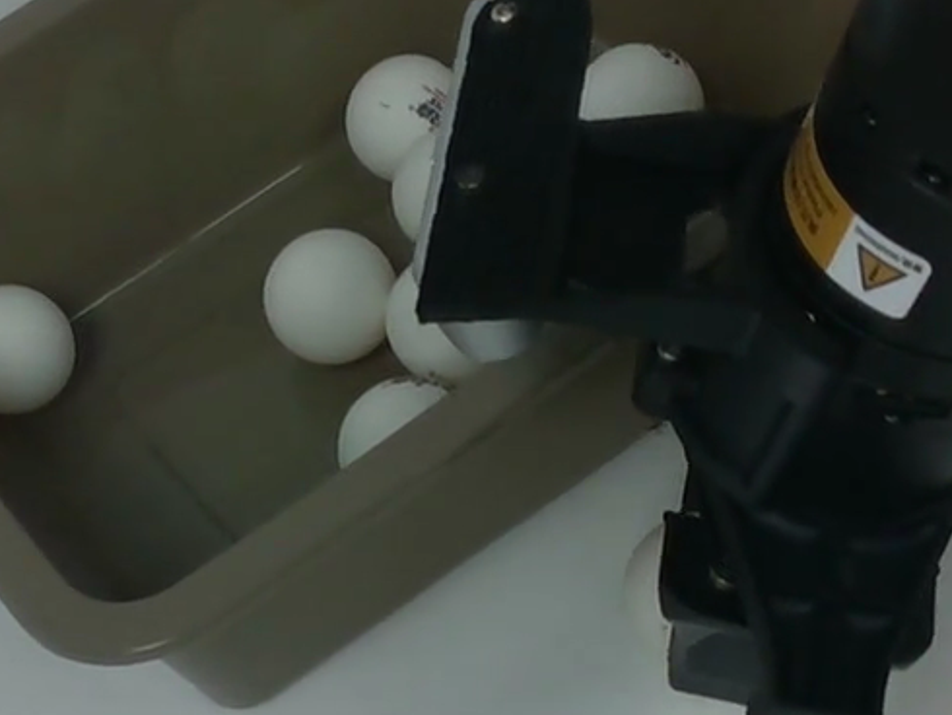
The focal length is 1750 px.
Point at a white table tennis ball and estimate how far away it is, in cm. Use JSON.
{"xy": [331, 276], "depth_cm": 50.3}
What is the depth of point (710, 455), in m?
0.344
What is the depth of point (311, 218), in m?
0.579
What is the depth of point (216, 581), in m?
0.381
